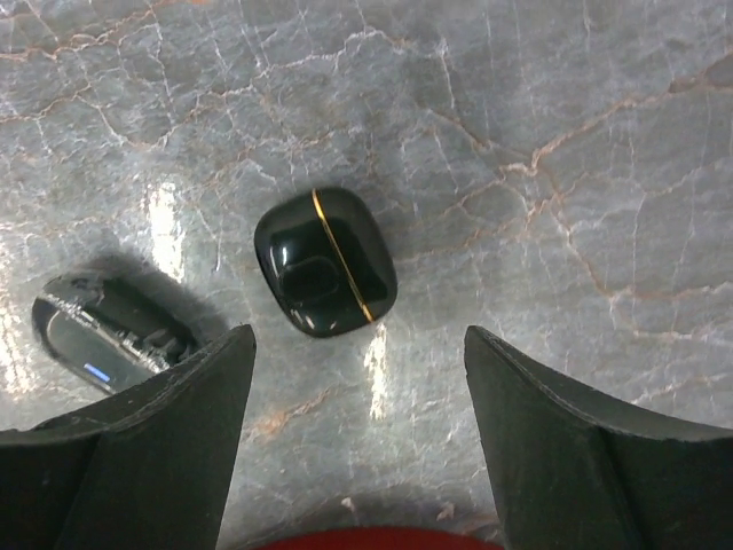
Query: Depth reading at the spot at pixel (x=192, y=390), in mm? No need to be exact.
Result: about 97 mm
Query: Depth reading at the spot at pixel (x=71, y=89), in mm? No need to be exact.
Result: about 155 mm
Query: Depth reading at the spot at pixel (x=154, y=49), in mm? No need to be exact.
Result: about 152 mm
Query: Depth reading at the spot at pixel (x=288, y=415), in mm? No need to be exact.
Result: about 197 mm
Query: Depth reading at the spot at pixel (x=148, y=99), in mm? No need to be exact.
Result: about 157 mm
